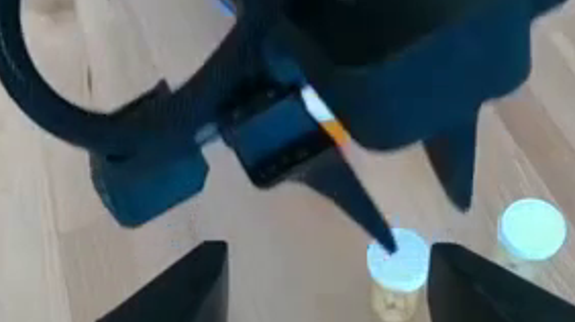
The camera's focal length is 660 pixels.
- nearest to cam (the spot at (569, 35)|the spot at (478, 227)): The spot at (478, 227)
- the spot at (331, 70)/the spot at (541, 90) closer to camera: The spot at (331, 70)
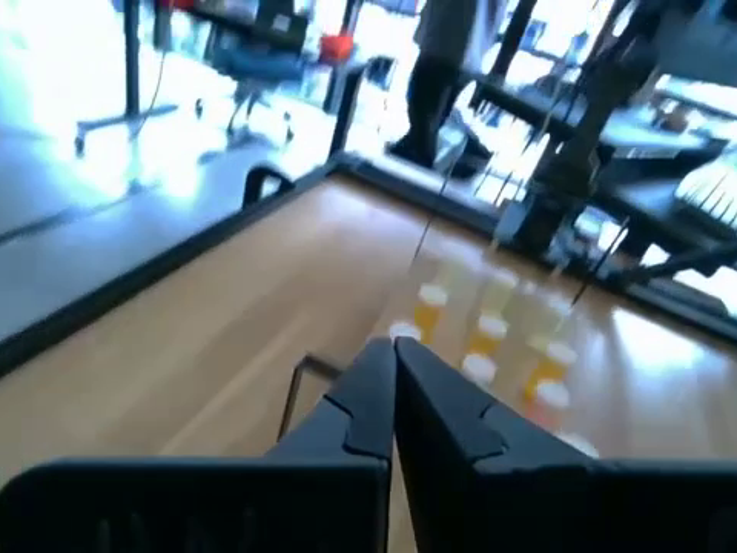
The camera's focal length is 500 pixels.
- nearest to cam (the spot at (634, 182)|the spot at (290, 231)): The spot at (290, 231)
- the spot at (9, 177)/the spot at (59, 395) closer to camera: The spot at (59, 395)
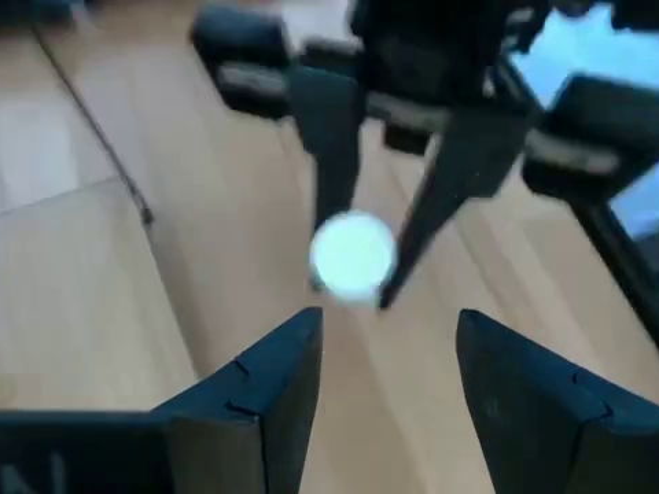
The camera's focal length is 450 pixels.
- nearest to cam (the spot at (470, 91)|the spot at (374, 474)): The spot at (470, 91)
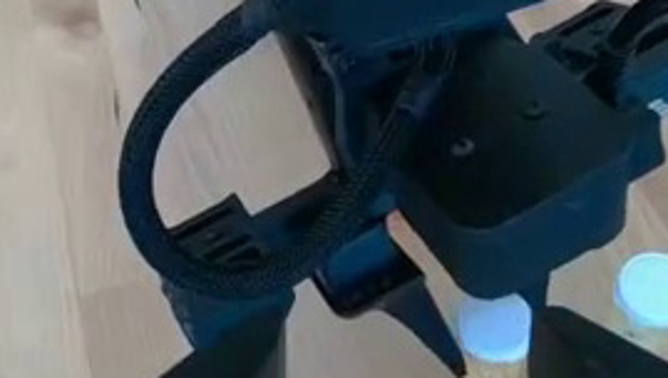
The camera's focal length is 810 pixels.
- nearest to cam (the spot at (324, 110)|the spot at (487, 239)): The spot at (487, 239)
